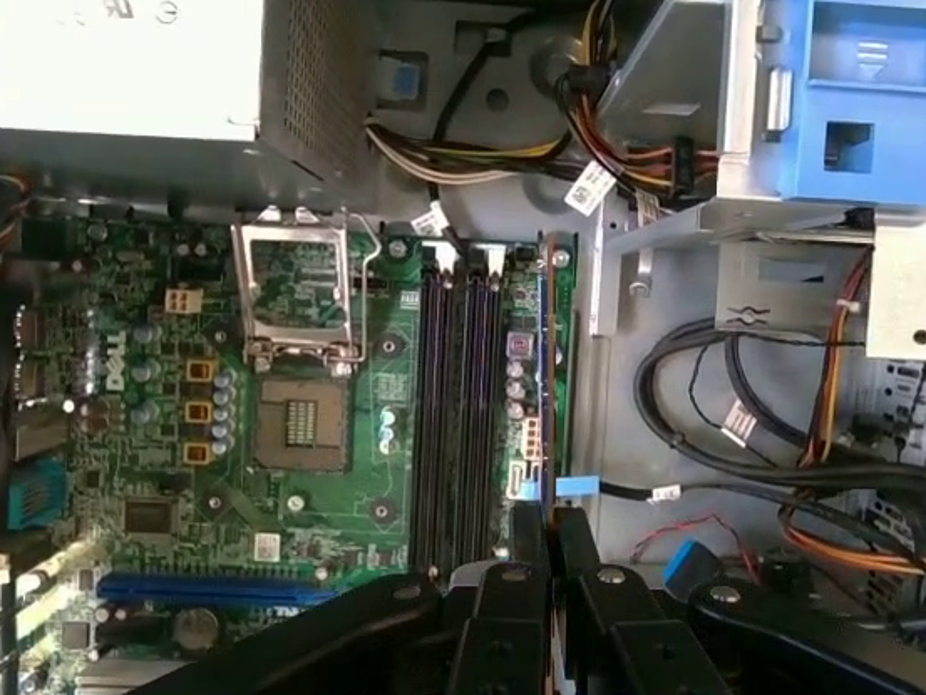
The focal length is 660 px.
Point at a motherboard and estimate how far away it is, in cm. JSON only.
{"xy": [385, 468], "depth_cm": 30.0}
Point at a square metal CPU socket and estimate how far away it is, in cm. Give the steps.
Pixel: (302, 416)
Endpoints: (257, 423), (348, 426)
Size in pixels = sqrt((348 - 257)^2 + (426 - 423)^2) = 91 px
Physical size ≈ 4.0 cm
Depth = focal length * physical size / size in pixels = 660 * 4.0 / 91 = 29.0 cm
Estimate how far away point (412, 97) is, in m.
0.300
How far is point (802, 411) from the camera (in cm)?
31.4
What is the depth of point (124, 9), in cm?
14.8
